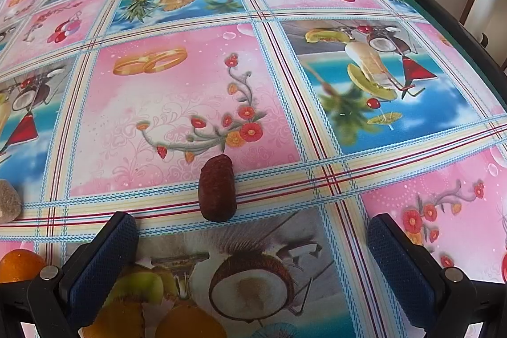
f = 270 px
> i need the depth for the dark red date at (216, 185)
110 millimeters.
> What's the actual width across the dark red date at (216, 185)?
15 millimeters.
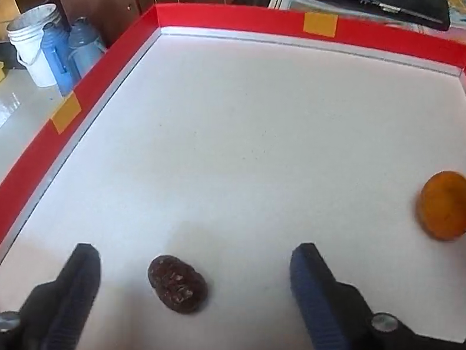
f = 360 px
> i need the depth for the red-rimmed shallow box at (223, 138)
205 millimeters.
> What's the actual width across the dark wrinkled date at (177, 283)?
18 millimeters.
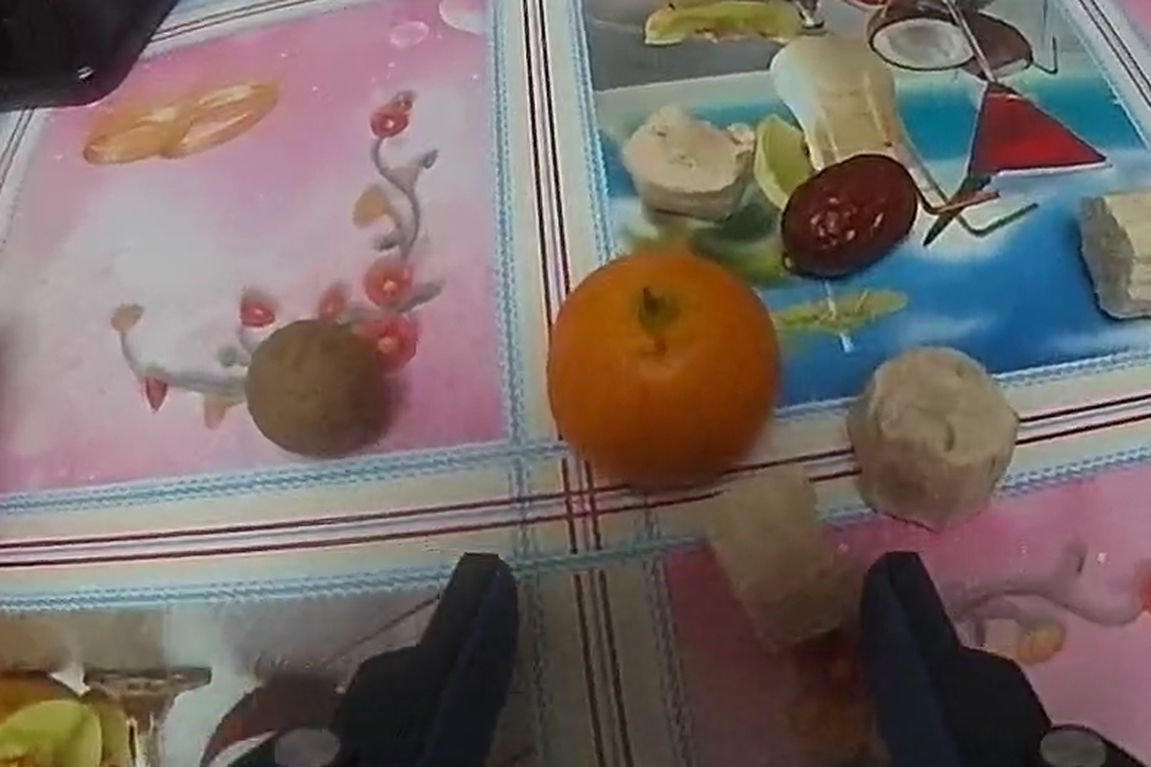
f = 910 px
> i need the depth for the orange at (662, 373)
122 millimeters.
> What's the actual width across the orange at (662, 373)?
33 millimeters.
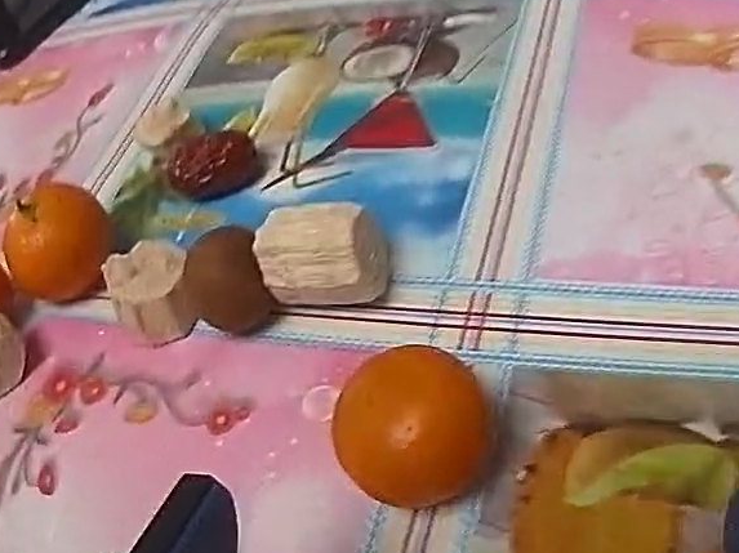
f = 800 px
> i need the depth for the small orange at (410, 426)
144 millimeters.
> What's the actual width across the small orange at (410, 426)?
31 millimeters.
